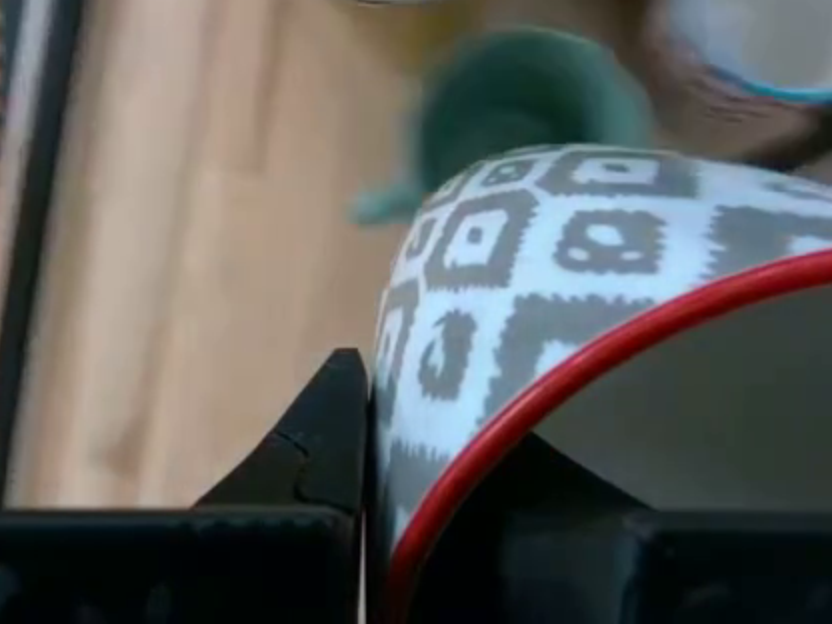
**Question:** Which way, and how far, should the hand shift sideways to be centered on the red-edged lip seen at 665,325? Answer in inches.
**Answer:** 0.8 inches right.

